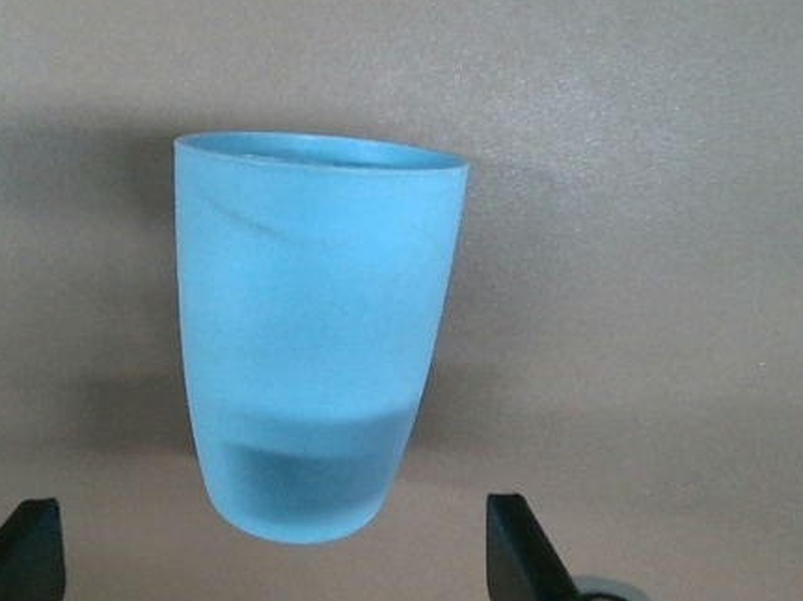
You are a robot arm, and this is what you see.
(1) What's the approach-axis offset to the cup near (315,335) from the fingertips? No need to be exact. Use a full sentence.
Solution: For the fingertips to be even with the cup near (315,335), the arm must advance 1 cm.
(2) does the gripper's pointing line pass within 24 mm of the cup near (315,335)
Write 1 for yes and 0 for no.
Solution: 0
